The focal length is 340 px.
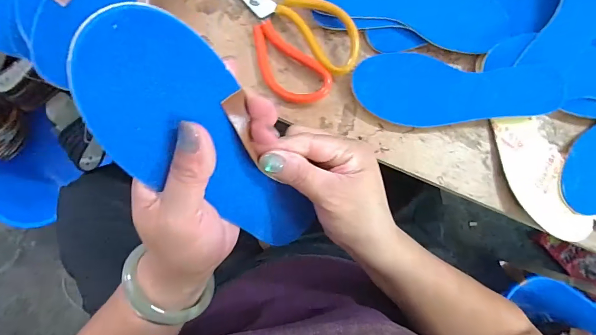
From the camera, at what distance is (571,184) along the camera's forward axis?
358mm

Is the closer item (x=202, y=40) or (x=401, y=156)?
(x=202, y=40)

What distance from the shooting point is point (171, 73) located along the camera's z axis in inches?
6.63

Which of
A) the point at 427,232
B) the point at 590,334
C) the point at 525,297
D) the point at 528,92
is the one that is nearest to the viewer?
the point at 528,92

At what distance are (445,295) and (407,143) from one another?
15.8 centimetres

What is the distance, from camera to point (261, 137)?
20.9 cm

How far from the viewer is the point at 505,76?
36.3 centimetres

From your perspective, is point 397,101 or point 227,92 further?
point 397,101

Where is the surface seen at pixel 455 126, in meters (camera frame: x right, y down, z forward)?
(0.175, -0.045, 0.372)

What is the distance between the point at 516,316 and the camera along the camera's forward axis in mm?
330

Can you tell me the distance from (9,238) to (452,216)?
4.401 ft

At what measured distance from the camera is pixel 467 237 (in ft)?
3.485

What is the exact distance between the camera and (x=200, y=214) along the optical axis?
7.86 inches

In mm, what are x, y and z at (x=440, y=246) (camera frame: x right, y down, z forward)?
(232, 129, 543)

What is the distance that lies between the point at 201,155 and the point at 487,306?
0.306 meters

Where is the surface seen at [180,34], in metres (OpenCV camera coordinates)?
(-0.053, -0.060, 0.159)

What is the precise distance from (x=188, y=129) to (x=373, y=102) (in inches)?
9.56

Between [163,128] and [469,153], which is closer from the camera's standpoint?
[163,128]

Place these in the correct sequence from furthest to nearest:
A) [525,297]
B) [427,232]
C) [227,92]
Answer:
1. [525,297]
2. [427,232]
3. [227,92]

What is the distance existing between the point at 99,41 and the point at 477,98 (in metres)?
0.354

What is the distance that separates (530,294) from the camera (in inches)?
38.98

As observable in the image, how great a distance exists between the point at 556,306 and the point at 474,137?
91.3 cm

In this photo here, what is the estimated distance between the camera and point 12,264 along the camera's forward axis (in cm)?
103.5
